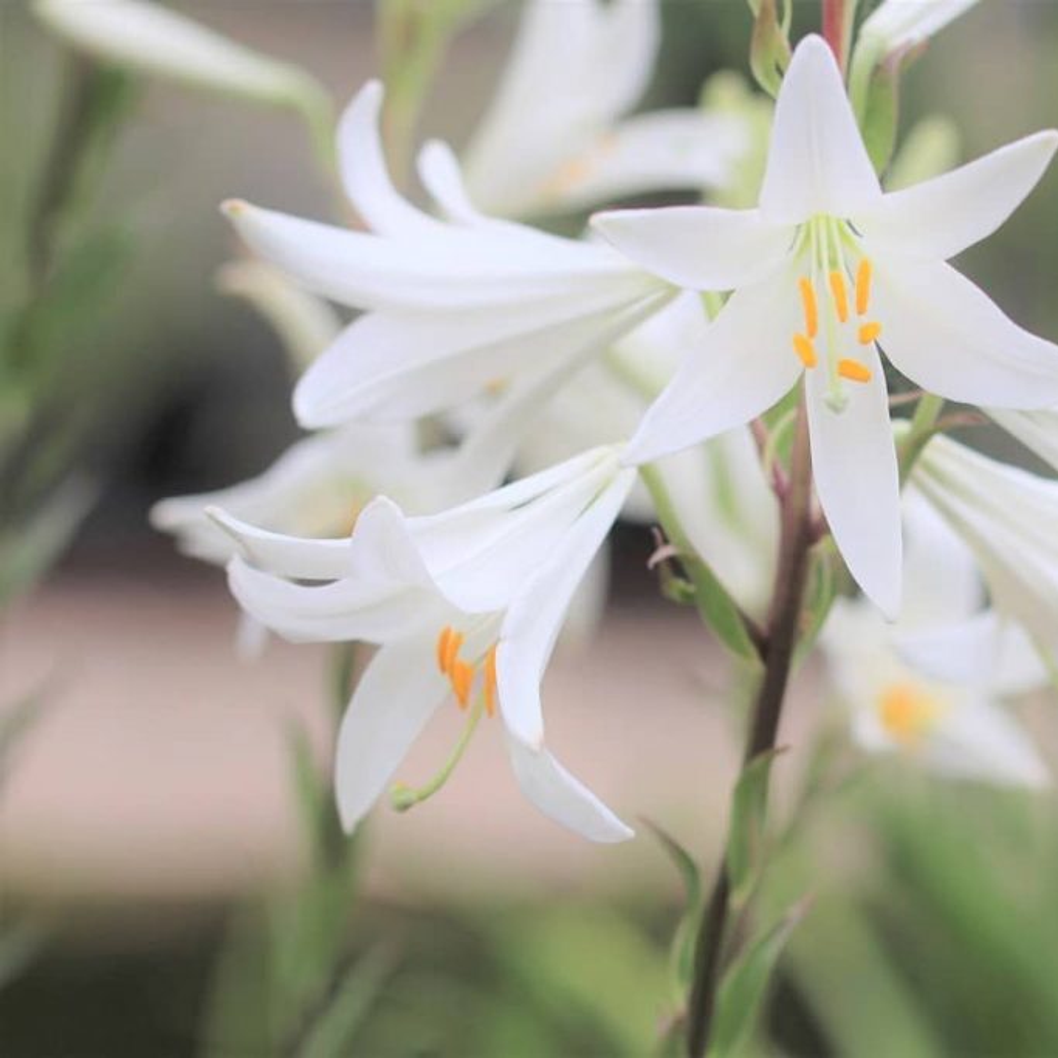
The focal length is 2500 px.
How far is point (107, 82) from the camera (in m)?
0.48
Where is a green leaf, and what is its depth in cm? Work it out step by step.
Location: (688, 914)
Edges: (674, 838), (685, 999)
Size in pixels = sqrt((685 - 674)^2 + (999 - 838)^2) = 161 px
Actual size ≈ 2.5 cm
Depth = focal length * actual size / size in pixels = 2500 * 2.5 / 161 = 38.8 cm
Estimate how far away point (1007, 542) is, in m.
0.41
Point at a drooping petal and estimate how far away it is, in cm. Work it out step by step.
Location: (547, 612)
Edges: (507, 724), (623, 470)
Size in pixels = sqrt((623 - 507)^2 + (724 - 470)^2) = 279 px
Actual size ≈ 4.1 cm
Depth = focal length * actual size / size in pixels = 2500 * 4.1 / 279 = 36.7 cm
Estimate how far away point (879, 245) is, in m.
0.36
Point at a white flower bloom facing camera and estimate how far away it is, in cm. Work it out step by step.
Location: (845, 309)
Edges: (801, 47), (897, 608)
Size in pixels = sqrt((897 - 801)^2 + (608 - 47)^2) = 569 px
Actual size ≈ 8.1 cm
Depth = focal length * actual size / size in pixels = 2500 * 8.1 / 569 = 35.6 cm
